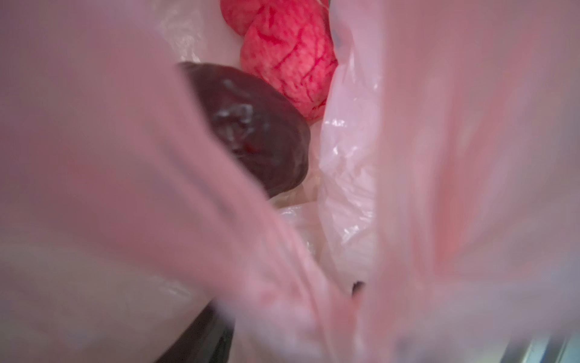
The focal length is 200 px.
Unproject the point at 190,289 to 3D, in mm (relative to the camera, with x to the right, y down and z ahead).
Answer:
(-59, 60, 119)

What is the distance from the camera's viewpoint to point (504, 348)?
0.418 feet

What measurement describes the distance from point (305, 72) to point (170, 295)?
5.38 inches

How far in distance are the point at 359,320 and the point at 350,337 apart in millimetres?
55

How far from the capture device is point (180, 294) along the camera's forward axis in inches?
4.64

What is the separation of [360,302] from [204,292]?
3.50 inches

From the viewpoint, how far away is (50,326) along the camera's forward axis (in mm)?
107

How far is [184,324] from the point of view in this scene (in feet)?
0.373

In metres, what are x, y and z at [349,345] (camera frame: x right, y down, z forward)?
(0.034, 0.090, 0.117)

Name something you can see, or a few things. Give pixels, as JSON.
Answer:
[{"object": "plastic bag", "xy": [470, 157]}]

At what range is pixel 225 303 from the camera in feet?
0.263

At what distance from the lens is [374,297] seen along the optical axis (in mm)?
134

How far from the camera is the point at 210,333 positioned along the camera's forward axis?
0.066m

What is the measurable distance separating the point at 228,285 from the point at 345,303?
0.072m

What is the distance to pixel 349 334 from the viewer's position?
0.389 ft
